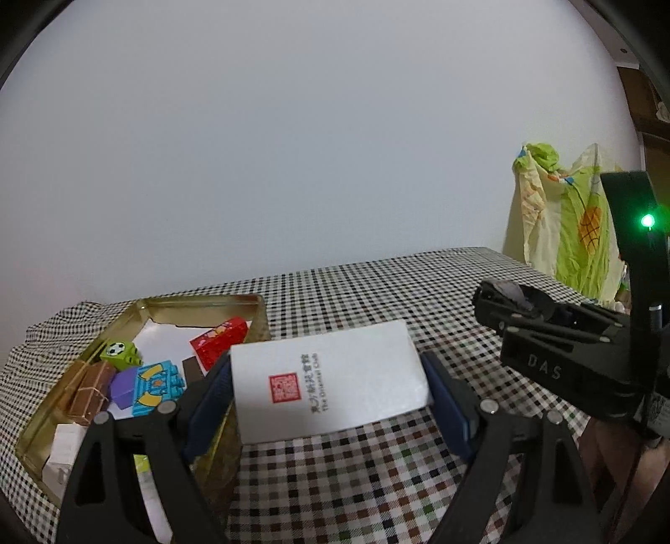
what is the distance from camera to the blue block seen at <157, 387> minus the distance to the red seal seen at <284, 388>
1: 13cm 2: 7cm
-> 2: 7cm
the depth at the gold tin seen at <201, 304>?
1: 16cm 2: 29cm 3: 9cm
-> 2: 29cm
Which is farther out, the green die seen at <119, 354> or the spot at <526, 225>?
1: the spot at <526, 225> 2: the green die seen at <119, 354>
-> 1: the spot at <526, 225>
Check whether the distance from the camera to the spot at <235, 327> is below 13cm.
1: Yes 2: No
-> 2: No
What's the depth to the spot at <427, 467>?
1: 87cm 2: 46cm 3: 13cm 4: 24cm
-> 3: 13cm
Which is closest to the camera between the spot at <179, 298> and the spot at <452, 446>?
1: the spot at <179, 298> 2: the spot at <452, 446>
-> 2: the spot at <452, 446>
